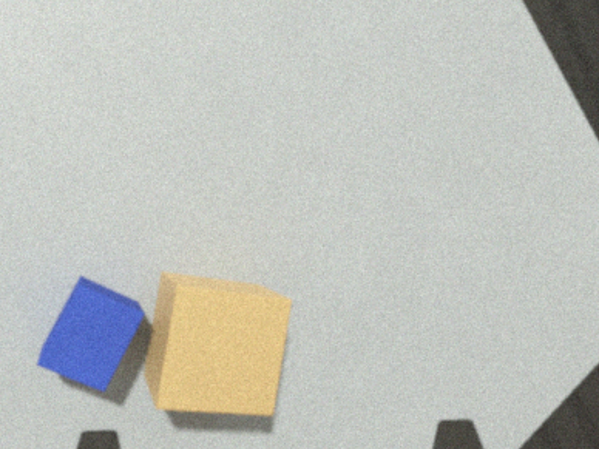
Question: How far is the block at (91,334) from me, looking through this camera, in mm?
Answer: 183

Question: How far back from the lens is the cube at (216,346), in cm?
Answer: 18.4

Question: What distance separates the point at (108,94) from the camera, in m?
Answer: 0.206

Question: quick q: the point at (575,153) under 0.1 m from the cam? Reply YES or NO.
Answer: NO

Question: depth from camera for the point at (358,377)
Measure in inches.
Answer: 9.8

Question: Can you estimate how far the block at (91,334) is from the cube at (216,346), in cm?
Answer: 4.1

